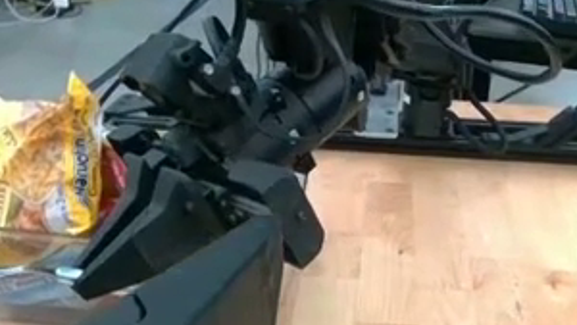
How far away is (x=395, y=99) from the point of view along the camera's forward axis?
78.1 cm

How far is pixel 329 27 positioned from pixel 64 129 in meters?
0.218

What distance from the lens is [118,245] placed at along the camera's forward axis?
33.7 centimetres

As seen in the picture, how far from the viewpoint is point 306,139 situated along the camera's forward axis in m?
0.382

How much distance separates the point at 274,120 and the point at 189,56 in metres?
0.064

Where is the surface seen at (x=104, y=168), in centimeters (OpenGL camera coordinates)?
(-13.1, -0.3, -47.2)

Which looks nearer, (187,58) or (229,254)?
(229,254)

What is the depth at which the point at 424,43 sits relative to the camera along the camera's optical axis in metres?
0.643

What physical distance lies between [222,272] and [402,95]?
0.715 meters

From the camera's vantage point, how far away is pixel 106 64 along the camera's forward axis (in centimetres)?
344.0

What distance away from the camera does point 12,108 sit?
0.482 meters

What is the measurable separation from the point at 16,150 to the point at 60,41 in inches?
139.27

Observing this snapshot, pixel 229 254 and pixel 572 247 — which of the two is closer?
pixel 229 254

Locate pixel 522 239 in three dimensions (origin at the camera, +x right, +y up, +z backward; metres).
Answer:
(0.216, -0.071, -0.557)

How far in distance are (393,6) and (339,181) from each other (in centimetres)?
31.8

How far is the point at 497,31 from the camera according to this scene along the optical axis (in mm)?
936

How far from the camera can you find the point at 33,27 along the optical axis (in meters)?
4.006

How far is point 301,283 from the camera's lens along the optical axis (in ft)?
1.681

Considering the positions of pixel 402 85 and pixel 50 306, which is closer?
pixel 50 306

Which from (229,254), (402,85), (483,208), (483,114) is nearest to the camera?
(229,254)

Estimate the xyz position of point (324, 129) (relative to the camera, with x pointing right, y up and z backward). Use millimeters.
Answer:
(23, 21, -391)

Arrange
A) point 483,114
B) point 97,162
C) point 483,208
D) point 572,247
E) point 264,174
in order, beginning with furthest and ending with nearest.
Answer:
point 483,114
point 483,208
point 572,247
point 97,162
point 264,174

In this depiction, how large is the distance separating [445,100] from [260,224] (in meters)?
0.626
